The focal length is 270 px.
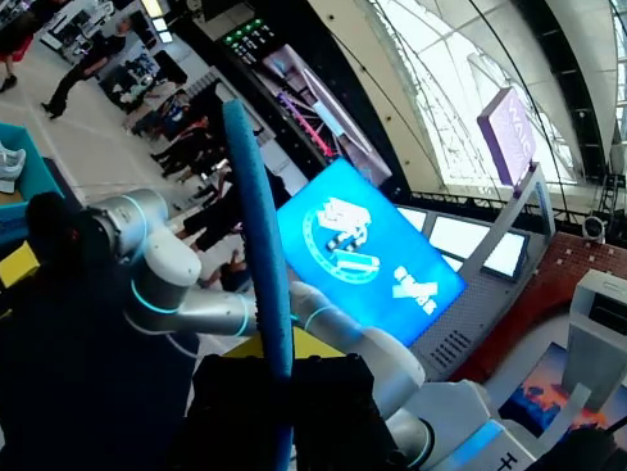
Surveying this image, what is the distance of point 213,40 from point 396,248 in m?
6.93

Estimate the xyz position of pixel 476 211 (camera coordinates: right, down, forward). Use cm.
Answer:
(299.5, -40.9, 431.6)

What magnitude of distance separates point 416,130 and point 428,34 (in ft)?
7.31

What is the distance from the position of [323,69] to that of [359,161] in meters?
2.41

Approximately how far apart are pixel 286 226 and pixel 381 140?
5.44 m

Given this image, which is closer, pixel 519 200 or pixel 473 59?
pixel 519 200

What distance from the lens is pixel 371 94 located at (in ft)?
17.48

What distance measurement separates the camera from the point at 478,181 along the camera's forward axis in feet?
15.07

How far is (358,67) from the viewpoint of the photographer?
5071 millimetres

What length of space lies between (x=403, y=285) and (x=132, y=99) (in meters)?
7.00

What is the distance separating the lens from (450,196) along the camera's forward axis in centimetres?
534.9

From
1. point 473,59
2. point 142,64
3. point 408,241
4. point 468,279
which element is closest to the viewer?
point 408,241

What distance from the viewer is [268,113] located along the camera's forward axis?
240.73 inches

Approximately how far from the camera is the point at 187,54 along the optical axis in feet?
17.31

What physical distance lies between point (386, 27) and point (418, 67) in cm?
108.7

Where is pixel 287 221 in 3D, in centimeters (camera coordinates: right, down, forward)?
(-14.3, -7.9, 151.6)

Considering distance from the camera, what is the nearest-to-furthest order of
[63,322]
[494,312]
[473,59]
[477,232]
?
[63,322], [494,312], [477,232], [473,59]

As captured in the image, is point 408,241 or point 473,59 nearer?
point 408,241

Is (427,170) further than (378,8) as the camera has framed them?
Yes

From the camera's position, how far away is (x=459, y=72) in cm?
373.0

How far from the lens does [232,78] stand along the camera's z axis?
576.8cm

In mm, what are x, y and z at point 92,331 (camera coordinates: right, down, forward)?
(-540, 251, 478)

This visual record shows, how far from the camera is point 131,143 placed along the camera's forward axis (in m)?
4.35
